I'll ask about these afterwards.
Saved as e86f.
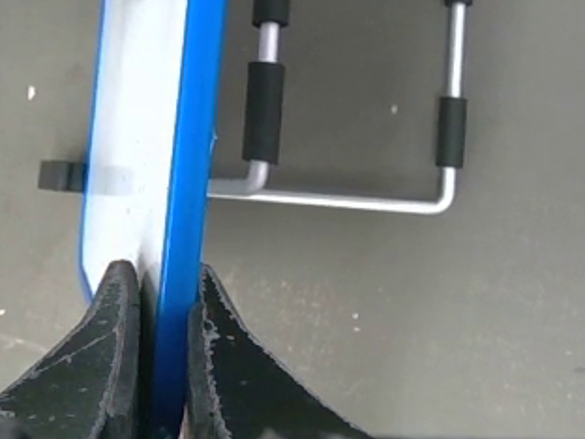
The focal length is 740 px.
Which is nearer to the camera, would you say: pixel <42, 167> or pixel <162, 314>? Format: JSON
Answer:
{"result": "pixel <162, 314>"}
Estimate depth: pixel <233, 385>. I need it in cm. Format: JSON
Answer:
{"result_cm": 8.9}
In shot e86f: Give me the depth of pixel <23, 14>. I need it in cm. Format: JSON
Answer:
{"result_cm": 33.1}
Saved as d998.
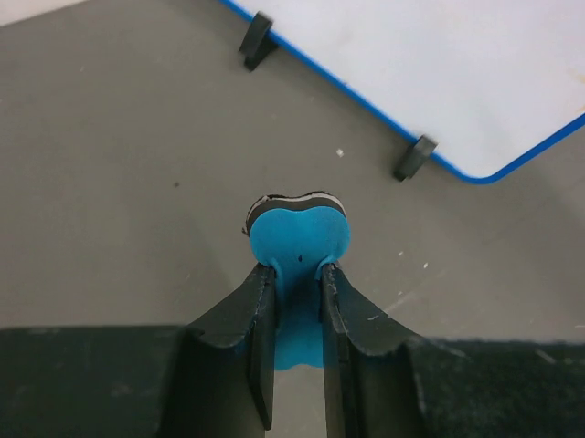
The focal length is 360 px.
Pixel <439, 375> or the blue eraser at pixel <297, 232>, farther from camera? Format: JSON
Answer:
{"result": "blue eraser at pixel <297, 232>"}
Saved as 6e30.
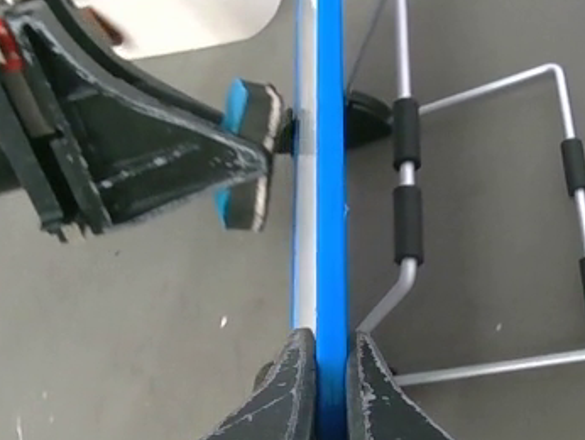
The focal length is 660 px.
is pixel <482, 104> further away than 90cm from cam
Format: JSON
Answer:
{"result": false}
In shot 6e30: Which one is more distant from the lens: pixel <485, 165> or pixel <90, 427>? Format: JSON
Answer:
{"result": "pixel <90, 427>"}
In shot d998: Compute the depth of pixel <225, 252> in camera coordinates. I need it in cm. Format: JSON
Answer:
{"result_cm": 24.3}
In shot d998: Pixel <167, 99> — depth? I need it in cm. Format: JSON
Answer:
{"result_cm": 26.9}
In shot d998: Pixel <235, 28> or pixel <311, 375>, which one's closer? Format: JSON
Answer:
{"result": "pixel <311, 375>"}
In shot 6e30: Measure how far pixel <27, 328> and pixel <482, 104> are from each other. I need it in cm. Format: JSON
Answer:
{"result_cm": 36.3}
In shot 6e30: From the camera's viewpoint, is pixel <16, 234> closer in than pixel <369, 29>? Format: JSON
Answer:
{"result": false}
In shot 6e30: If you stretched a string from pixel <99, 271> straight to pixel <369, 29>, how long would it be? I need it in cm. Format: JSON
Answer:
{"result_cm": 25.0}
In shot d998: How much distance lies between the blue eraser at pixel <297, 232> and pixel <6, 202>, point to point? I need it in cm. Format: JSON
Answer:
{"result_cm": 21.3}
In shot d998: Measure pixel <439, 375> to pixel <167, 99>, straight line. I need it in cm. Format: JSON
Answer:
{"result_cm": 28.2}
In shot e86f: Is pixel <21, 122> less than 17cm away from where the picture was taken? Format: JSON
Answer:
{"result": false}
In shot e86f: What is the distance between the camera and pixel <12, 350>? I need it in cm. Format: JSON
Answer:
{"result_cm": 34.1}
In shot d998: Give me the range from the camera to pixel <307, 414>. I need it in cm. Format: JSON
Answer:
{"result_cm": 22.2}
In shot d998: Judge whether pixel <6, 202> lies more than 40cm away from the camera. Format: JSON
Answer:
{"result": false}
